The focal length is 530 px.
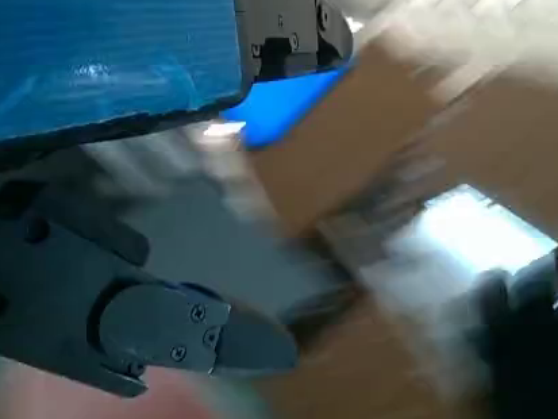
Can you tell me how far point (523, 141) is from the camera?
306.5 cm

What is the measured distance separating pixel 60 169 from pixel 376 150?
3076 mm

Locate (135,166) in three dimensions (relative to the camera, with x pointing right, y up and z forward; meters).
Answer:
(-0.332, 0.099, 1.210)

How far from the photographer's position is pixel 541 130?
9.955 ft

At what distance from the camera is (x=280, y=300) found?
1228 mm

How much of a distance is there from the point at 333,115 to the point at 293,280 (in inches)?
122.73

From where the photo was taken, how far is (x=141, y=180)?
1.214 meters

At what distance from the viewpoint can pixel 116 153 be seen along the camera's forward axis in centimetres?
119.2

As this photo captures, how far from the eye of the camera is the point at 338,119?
4161mm

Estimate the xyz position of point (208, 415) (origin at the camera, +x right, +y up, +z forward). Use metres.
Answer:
(-0.051, -0.148, 0.380)

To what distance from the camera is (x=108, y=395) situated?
35.1 cm

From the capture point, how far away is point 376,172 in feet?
13.132

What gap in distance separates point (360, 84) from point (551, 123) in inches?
61.14

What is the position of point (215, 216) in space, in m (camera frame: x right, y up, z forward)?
(-0.135, -0.015, 1.121)

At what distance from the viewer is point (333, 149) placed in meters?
4.118
